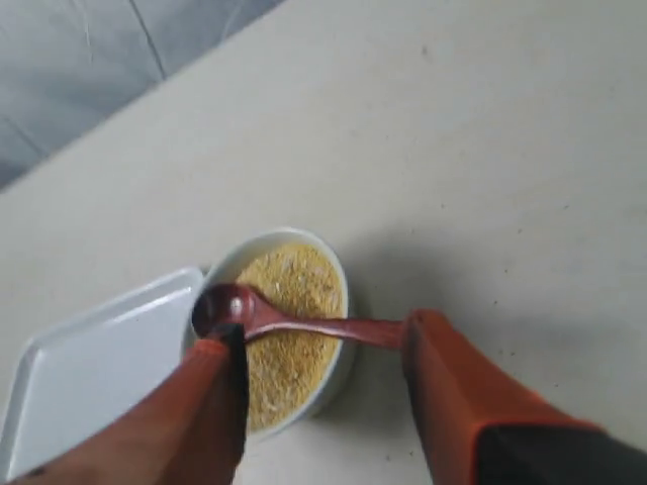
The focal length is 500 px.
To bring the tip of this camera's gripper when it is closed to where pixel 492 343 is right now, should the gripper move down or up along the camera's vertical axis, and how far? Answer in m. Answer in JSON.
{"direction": "down", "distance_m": 0.032}

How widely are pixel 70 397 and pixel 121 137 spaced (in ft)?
1.024

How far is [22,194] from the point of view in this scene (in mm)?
711

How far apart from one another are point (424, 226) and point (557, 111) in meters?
0.107

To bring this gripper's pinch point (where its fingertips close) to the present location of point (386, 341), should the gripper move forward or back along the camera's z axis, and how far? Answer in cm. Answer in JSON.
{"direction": "forward", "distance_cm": 11.9}

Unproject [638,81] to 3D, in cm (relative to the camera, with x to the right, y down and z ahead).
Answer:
(18.2, -8.1, 29.0)

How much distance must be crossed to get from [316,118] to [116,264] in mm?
254

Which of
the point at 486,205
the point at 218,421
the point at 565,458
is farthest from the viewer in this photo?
the point at 486,205

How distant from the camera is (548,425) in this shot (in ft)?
0.235

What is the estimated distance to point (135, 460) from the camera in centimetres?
6.6

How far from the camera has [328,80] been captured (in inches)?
17.58

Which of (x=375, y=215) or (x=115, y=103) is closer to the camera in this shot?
(x=375, y=215)

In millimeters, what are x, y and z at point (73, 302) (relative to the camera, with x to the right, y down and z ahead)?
(-258, 83, 521)

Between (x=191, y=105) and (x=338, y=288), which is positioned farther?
(x=191, y=105)

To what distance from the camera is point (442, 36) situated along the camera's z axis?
391mm

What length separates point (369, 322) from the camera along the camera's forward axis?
9.80 inches

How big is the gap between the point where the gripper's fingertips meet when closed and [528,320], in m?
0.183

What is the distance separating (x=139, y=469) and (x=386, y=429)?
0.243 meters

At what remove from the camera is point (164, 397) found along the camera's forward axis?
8.4 cm

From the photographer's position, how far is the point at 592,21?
0.323 metres

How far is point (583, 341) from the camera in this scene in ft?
0.817

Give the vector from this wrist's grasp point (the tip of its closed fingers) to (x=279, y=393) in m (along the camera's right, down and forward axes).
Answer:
(-0.026, 0.063, 0.162)

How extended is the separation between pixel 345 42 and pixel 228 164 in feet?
0.510

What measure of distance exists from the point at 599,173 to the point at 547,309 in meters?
0.083

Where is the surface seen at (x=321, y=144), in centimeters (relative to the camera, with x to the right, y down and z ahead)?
(0.0, -6.4, 41.5)

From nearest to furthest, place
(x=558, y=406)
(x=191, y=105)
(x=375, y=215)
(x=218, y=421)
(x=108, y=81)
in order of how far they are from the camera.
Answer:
(x=218, y=421) → (x=558, y=406) → (x=375, y=215) → (x=191, y=105) → (x=108, y=81)
